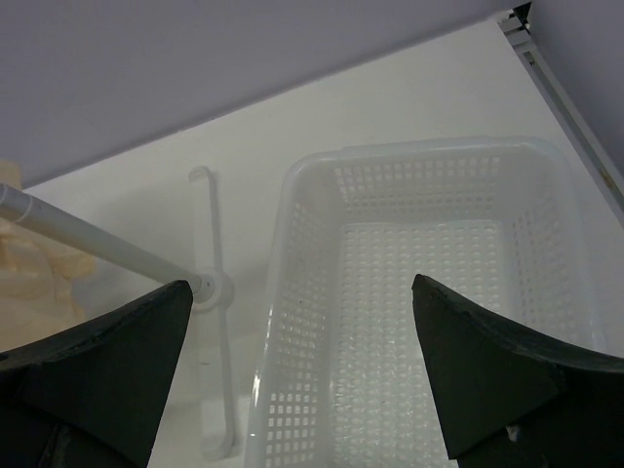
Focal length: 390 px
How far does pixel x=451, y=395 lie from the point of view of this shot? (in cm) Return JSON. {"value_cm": 10.8}
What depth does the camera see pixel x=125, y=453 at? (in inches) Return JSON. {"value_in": 3.8}
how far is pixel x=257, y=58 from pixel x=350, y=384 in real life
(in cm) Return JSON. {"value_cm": 44.4}
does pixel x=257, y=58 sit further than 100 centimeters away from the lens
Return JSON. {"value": false}
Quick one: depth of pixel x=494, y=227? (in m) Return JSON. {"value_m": 0.422}
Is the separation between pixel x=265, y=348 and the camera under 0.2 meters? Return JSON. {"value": false}
